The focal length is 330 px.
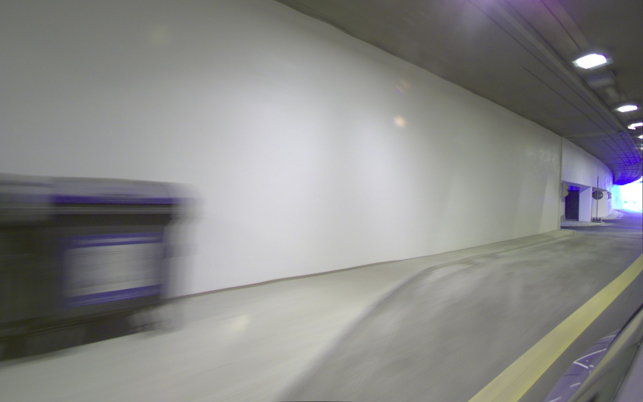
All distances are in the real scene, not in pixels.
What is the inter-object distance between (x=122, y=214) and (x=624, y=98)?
1354 centimetres

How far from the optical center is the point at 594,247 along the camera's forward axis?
10.5 m

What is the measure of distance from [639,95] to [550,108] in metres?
2.17

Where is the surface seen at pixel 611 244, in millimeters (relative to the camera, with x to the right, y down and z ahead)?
(9823, 1521, 11113)

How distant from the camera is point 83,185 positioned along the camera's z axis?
9.63ft

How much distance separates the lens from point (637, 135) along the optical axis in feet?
49.8

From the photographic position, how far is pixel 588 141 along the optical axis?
57.7 ft

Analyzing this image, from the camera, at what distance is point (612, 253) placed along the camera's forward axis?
9368 mm

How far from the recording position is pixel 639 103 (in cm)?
997

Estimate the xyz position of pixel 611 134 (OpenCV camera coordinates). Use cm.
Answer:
(1391, -286, 1574)

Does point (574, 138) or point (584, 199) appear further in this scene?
point (584, 199)

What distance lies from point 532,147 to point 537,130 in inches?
32.5

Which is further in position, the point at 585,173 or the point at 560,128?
the point at 585,173

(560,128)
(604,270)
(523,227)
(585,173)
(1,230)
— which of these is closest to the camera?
(1,230)

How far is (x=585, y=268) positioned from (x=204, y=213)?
8.01 m

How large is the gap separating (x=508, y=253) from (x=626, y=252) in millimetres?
3694

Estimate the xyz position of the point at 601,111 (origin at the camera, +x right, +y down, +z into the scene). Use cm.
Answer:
(995, -288, 1162)

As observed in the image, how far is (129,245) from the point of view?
3055mm

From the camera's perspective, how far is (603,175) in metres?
25.0

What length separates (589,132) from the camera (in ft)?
50.3

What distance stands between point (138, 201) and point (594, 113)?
15029 millimetres

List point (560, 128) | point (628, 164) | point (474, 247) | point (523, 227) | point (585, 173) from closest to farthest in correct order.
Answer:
point (474, 247)
point (523, 227)
point (560, 128)
point (585, 173)
point (628, 164)

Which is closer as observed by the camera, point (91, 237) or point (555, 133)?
point (91, 237)
